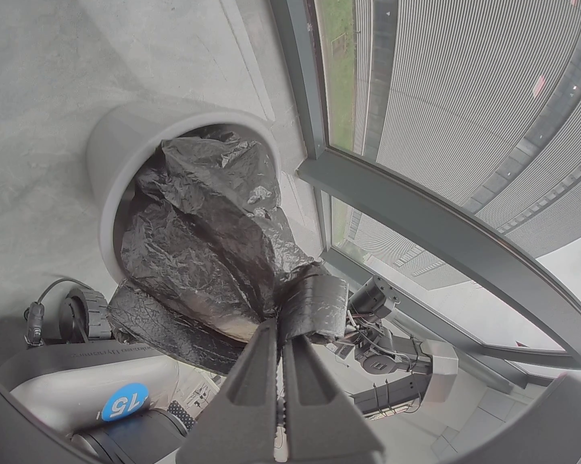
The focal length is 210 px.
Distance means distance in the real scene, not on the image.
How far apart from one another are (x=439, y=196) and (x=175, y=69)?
811mm

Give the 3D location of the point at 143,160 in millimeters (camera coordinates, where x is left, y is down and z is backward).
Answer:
(102, -48, -119)

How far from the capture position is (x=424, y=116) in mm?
427

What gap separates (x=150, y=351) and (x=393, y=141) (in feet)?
2.641

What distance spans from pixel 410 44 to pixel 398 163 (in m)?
0.393

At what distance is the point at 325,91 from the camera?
52.5 cm

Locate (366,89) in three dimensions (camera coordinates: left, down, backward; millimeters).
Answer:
(-205, -371, -462)

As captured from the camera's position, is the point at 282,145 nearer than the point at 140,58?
No

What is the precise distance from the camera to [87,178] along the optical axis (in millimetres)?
246

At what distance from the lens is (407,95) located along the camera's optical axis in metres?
0.407

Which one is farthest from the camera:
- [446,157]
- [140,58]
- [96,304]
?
[446,157]

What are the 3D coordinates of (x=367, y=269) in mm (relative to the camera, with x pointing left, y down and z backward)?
(-681, 341, -1808)

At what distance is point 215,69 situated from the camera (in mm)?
306

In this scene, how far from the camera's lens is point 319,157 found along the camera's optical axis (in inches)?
30.75

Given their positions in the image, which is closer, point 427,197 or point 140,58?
point 140,58

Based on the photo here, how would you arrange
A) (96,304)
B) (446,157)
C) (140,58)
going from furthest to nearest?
(446,157) → (96,304) → (140,58)

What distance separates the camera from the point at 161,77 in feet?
0.808

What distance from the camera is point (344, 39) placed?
0.359 m

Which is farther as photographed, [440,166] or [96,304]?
[440,166]

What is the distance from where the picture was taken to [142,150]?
116 millimetres

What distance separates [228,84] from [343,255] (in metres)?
1.775

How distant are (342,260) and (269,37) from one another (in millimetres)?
1803

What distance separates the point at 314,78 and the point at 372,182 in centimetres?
40.5
